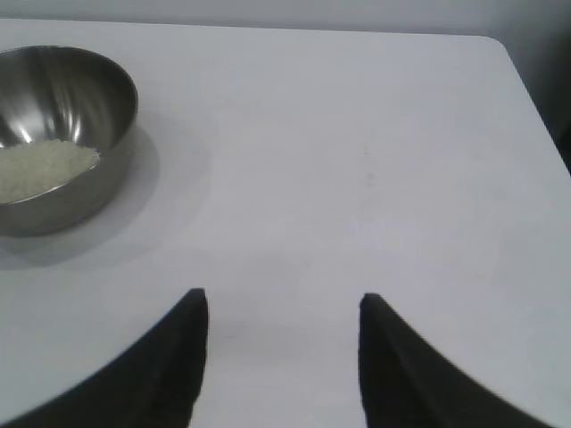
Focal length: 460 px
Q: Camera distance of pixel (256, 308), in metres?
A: 0.368 metres
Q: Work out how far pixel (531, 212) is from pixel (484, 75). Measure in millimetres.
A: 224 millimetres
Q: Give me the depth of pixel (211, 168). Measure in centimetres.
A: 46.9 centimetres
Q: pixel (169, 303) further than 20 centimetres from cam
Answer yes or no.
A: Yes
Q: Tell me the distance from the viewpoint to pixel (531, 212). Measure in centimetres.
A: 43.6 centimetres
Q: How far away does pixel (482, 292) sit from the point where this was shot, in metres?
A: 0.381 metres
